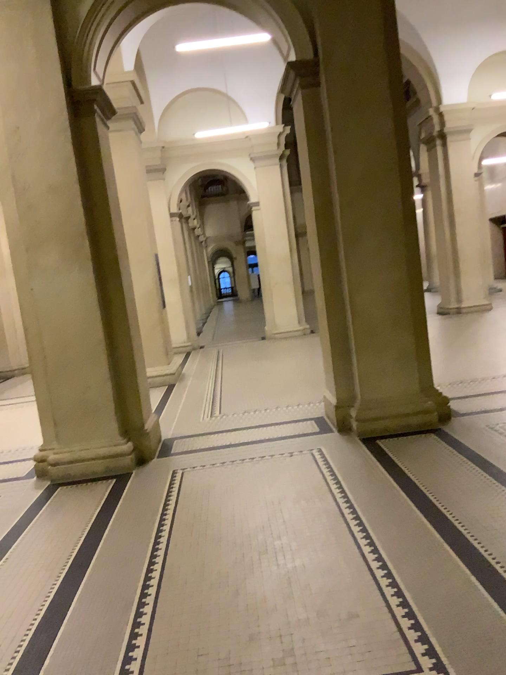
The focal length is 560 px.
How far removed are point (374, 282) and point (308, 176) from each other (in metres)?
1.06

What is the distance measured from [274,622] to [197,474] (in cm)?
207

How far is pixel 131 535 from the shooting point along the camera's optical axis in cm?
345

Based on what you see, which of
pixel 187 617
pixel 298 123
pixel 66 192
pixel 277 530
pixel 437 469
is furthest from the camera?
pixel 298 123

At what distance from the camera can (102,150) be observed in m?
4.84

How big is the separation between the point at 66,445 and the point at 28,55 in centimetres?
320

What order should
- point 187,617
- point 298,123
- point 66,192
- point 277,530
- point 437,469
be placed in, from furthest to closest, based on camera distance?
1. point 298,123
2. point 66,192
3. point 437,469
4. point 277,530
5. point 187,617

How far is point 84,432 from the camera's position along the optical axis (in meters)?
4.78

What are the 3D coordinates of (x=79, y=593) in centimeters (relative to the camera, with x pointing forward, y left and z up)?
(284, 88, -134)

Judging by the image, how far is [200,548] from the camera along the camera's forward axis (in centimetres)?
316

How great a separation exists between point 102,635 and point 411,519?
173 cm

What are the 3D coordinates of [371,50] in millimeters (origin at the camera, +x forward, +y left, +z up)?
(4652, -996, 2328)

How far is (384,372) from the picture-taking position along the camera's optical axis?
4.87 metres

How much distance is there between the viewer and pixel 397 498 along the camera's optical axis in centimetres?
348

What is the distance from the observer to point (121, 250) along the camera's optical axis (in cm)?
497

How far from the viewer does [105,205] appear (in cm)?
481

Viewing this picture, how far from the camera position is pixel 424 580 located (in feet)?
8.32

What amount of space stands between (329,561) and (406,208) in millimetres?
3098

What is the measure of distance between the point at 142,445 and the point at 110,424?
36 cm

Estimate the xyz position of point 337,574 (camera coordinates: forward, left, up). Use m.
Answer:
(2.70, -0.41, -1.18)

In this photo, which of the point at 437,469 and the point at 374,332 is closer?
the point at 437,469

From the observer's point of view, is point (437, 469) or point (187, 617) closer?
point (187, 617)

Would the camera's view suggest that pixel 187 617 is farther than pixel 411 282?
No
